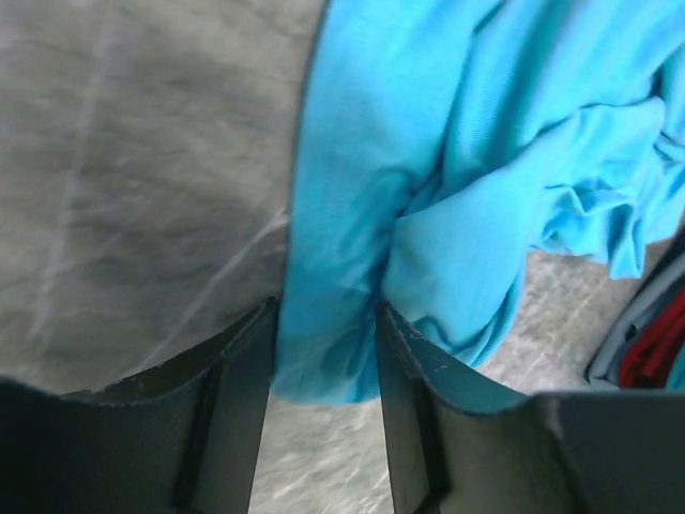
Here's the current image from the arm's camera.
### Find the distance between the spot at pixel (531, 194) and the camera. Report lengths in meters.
0.135 meters

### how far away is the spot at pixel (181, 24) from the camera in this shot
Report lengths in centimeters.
9.8 centimeters

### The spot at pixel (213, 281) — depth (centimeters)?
13.4 centimeters

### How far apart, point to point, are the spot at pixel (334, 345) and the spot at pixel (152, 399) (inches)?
3.8 inches

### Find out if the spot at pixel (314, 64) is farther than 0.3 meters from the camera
no

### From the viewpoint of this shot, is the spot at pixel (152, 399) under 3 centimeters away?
no

